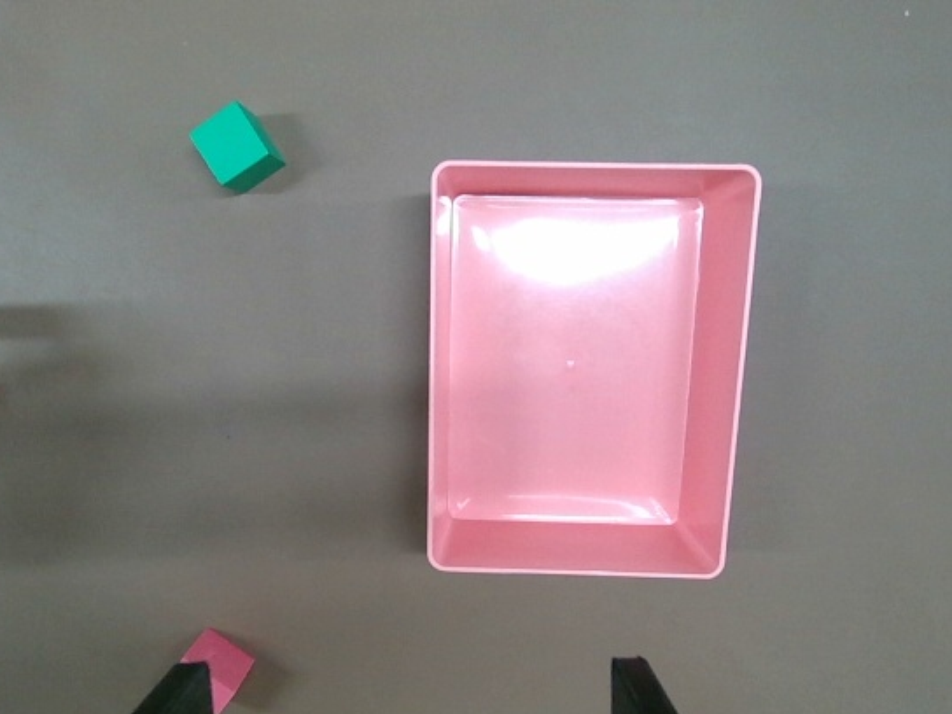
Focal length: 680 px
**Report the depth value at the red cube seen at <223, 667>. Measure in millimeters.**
I'd say 664mm.

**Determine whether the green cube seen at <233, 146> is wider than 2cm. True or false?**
True.

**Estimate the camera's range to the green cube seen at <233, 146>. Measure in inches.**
21.6in from the camera.

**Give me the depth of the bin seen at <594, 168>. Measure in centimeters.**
About 49.8cm from the camera.

